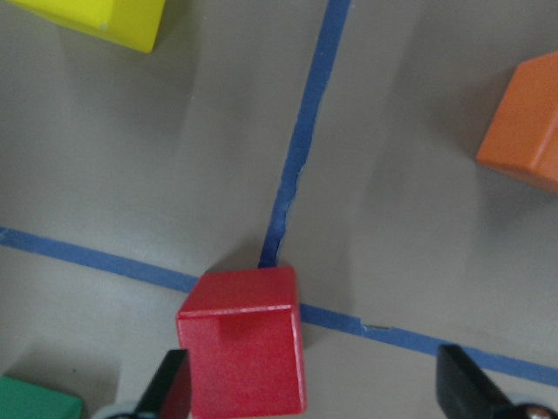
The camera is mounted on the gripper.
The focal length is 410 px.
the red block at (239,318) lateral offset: 0.03 m to the left.
